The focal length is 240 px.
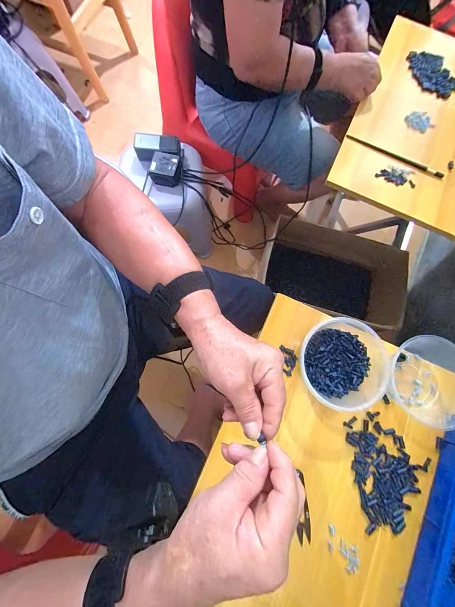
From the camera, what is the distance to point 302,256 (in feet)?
3.400

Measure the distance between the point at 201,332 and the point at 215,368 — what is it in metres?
0.039

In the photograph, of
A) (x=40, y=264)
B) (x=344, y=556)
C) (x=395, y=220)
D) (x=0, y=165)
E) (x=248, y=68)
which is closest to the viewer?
(x=0, y=165)

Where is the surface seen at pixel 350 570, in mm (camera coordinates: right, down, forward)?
(182, 397, 356)

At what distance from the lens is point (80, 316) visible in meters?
0.255

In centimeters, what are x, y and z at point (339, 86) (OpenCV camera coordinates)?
(27.5, -53.2, 59.3)

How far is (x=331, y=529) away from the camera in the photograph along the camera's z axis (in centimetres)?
37.0

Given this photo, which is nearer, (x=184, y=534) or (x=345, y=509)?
(x=184, y=534)

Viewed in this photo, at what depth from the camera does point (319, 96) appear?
0.635 metres

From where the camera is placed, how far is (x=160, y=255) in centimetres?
25.5

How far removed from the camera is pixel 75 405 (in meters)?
0.272

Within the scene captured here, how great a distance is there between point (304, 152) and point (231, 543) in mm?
803

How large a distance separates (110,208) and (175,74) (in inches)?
30.97

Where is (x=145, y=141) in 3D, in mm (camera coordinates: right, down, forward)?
(-254, -500, 747)

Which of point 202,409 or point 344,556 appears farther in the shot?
point 202,409

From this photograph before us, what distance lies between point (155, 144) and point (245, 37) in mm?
352

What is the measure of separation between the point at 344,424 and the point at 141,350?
372 mm

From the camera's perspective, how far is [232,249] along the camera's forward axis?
998 millimetres

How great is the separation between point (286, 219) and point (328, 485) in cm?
77.2

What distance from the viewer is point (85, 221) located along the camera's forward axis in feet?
0.883

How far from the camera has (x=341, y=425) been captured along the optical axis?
0.408 meters

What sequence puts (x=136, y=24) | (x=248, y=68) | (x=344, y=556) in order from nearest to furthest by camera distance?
(x=344, y=556) < (x=248, y=68) < (x=136, y=24)

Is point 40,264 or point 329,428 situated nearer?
point 40,264
